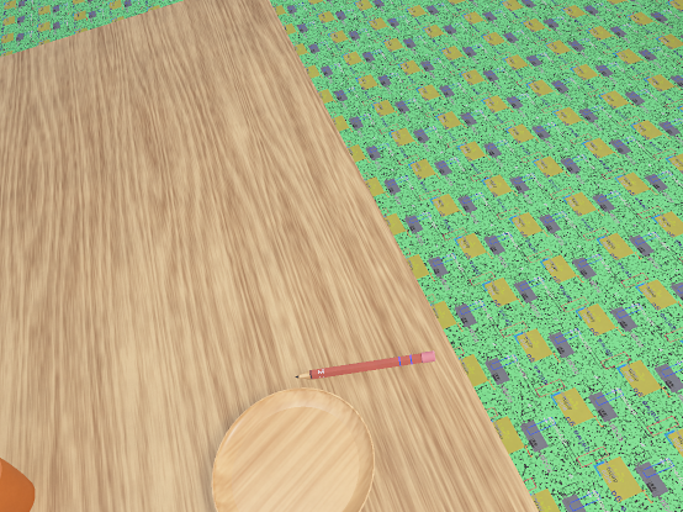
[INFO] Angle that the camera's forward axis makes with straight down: 39°
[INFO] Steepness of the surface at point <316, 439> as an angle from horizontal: 0°
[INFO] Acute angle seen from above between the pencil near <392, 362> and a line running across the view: 4°
